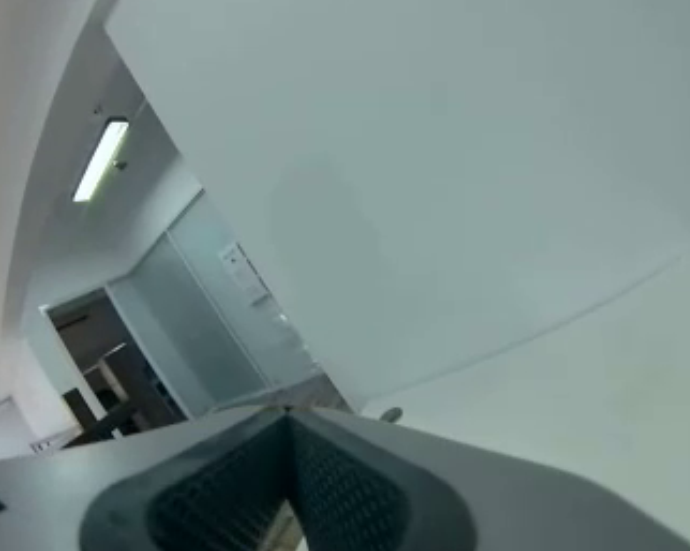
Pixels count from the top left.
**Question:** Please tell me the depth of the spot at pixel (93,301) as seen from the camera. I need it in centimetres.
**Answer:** About 423.9 centimetres

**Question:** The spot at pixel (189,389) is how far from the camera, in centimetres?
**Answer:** About 476.4 centimetres

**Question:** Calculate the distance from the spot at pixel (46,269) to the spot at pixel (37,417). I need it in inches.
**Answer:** About 91.3 inches

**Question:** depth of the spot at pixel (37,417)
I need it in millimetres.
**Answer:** About 3385 millimetres

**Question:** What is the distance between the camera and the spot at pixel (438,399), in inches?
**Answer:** About 26.4 inches

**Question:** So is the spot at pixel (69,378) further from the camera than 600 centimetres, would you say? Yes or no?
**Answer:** No

